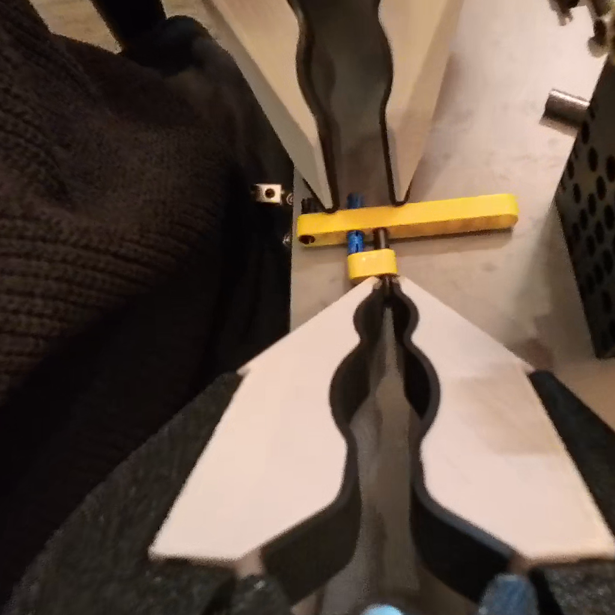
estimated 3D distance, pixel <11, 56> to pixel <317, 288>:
0.131 m
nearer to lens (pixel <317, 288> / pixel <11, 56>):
pixel <317, 288>
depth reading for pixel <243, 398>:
0.093 m
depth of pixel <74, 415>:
0.202 m
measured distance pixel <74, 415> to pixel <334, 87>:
0.158 m
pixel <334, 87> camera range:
0.184 m
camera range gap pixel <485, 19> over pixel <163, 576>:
0.110 m
